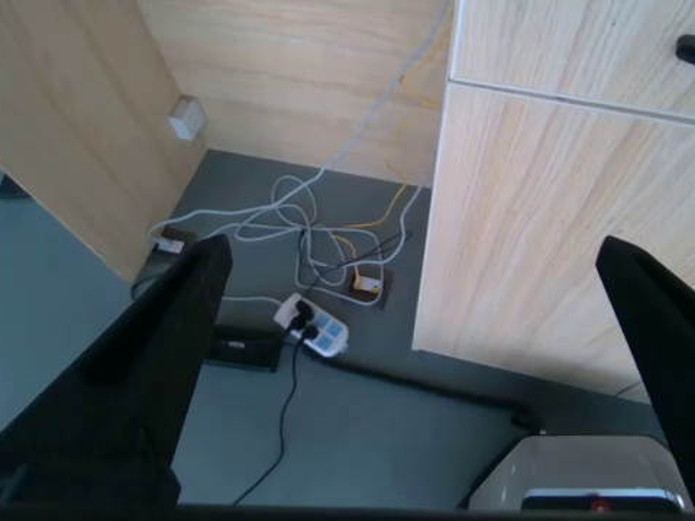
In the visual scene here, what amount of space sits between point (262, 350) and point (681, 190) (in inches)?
32.19

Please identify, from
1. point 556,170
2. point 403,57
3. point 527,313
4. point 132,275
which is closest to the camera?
point 556,170

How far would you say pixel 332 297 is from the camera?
3.627 feet

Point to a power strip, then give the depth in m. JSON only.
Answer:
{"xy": [314, 332], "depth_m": 1.053}

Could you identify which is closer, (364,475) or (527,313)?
(527,313)

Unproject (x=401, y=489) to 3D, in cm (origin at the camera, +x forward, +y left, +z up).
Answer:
(91.0, -10.6, -44.1)

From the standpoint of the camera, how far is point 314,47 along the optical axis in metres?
0.950

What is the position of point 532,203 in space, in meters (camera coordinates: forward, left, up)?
(0.508, -0.201, 0.062)

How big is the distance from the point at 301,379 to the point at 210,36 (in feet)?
2.405

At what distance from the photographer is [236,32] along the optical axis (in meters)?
0.974

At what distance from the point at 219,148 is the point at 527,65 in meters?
1.062

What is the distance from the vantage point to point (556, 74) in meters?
0.370

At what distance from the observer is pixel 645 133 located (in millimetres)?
393

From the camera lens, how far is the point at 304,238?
1174 millimetres

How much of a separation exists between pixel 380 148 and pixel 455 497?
2.527ft

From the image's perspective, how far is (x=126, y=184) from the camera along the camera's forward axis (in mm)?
1068

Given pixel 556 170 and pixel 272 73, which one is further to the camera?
pixel 272 73

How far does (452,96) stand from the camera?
41.6 cm
